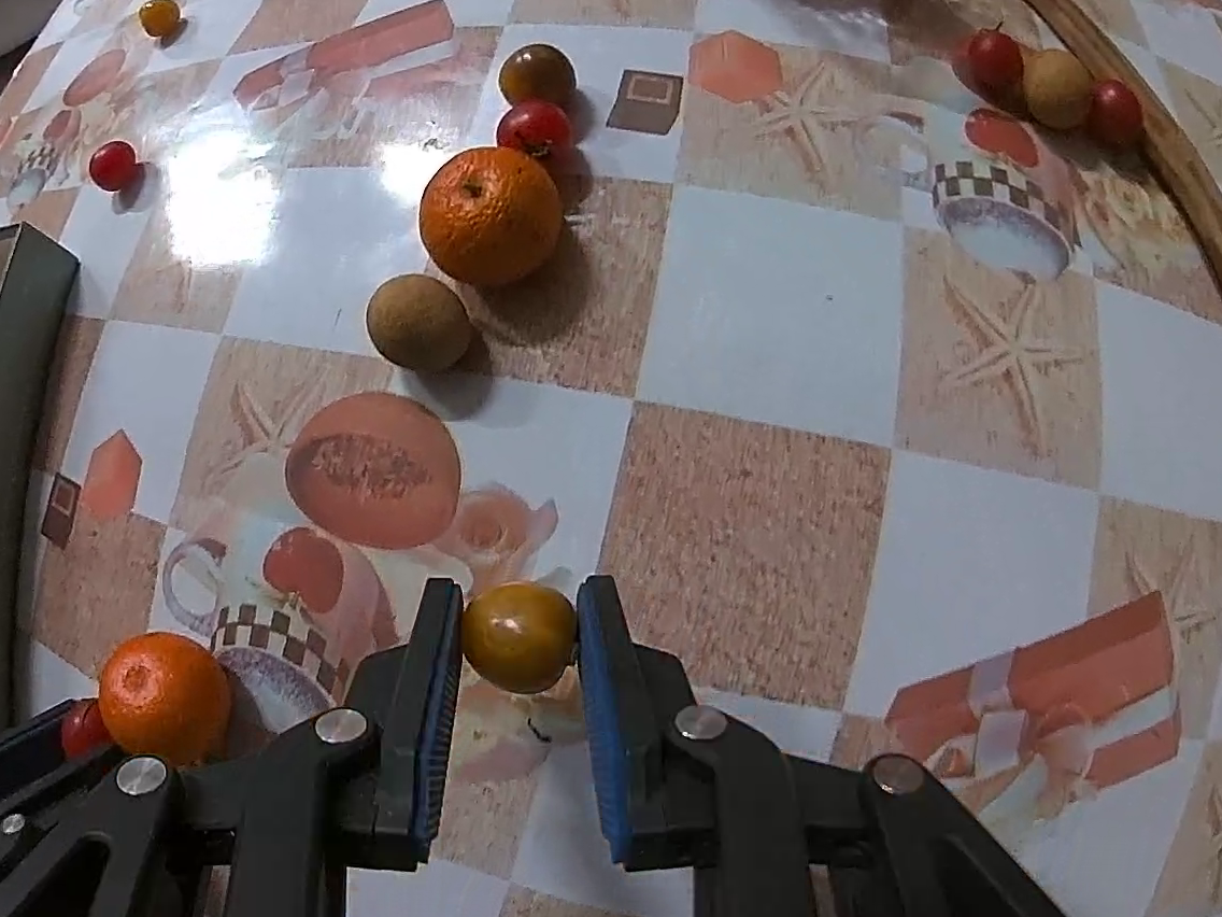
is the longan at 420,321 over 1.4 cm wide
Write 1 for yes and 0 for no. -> 1
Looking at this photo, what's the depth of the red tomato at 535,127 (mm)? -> 165 mm
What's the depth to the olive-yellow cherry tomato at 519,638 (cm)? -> 10.9 cm
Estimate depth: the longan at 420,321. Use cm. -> 15.7 cm
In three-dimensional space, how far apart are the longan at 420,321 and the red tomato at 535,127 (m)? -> 0.063 m
